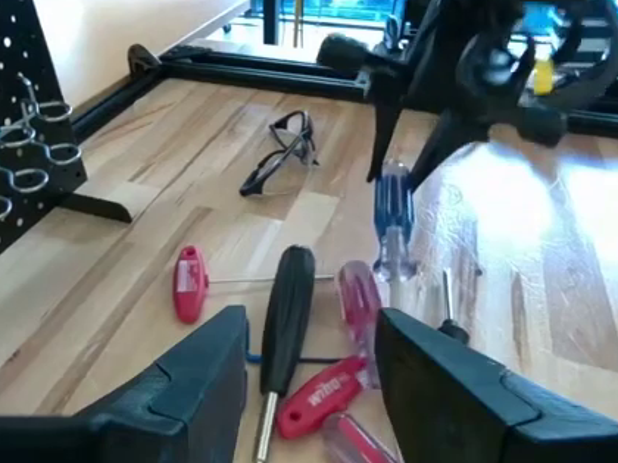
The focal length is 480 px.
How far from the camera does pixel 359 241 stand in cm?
42.4

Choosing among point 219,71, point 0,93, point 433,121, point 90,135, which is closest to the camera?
point 0,93

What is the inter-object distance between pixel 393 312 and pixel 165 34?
89.0 cm

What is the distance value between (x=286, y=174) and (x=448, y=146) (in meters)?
0.183

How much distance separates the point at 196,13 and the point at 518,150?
72.7 centimetres

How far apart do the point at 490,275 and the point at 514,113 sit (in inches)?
5.17

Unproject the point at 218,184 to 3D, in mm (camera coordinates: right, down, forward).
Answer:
(-94, -48, 482)

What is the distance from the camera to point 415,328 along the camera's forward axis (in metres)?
0.094

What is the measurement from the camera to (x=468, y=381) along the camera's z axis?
0.071 meters

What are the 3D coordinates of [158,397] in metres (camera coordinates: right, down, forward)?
(-0.021, 0.023, 0.062)

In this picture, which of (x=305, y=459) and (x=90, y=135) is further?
(x=90, y=135)

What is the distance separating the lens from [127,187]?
46.9 cm

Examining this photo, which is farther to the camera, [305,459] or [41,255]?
[41,255]

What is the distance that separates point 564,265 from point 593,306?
46 mm

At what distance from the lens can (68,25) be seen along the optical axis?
891 mm

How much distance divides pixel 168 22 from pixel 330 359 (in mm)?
824

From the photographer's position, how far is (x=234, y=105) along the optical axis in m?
0.635

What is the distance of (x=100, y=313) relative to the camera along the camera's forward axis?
0.338 meters

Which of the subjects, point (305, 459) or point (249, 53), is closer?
point (305, 459)

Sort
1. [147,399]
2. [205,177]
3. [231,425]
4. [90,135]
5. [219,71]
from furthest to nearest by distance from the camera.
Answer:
[219,71]
[90,135]
[205,177]
[231,425]
[147,399]

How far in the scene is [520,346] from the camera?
0.344 metres

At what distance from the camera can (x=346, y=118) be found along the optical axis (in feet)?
2.015

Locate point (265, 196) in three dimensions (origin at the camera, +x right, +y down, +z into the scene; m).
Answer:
(-0.044, -0.034, 0.470)
